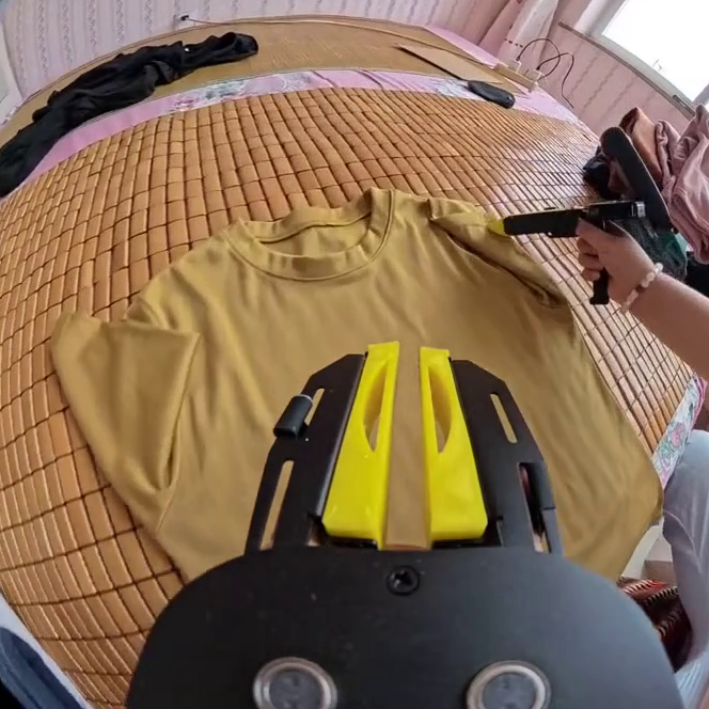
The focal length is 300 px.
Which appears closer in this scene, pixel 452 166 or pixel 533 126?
pixel 452 166

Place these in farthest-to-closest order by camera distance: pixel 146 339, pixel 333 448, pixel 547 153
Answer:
pixel 547 153, pixel 146 339, pixel 333 448

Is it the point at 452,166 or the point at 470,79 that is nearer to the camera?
the point at 452,166

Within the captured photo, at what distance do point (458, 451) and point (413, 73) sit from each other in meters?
0.929

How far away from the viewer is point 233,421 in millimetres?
227

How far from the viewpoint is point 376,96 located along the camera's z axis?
47.2 cm

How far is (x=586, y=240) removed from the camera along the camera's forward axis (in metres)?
0.243

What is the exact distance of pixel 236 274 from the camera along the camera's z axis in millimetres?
274

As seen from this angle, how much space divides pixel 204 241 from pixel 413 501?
1.023ft

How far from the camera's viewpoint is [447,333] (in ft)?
0.922

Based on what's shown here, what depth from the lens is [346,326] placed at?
0.271 m

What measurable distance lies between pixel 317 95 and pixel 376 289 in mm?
461

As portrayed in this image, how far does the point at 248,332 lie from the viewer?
0.257 metres

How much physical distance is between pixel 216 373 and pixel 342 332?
0.113m

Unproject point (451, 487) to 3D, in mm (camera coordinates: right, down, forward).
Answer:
(23, 33, 67)

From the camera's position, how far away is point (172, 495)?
198mm

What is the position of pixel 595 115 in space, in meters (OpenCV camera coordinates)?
(1.219, -1.309, 0.931)

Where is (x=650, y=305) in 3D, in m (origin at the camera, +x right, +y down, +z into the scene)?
(0.306, -0.050, 0.209)

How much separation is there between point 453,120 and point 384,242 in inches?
16.81

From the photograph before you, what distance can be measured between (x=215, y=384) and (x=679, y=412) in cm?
63.5

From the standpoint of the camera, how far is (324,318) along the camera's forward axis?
0.271 meters

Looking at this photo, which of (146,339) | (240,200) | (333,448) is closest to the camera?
(333,448)

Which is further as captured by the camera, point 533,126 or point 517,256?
point 533,126
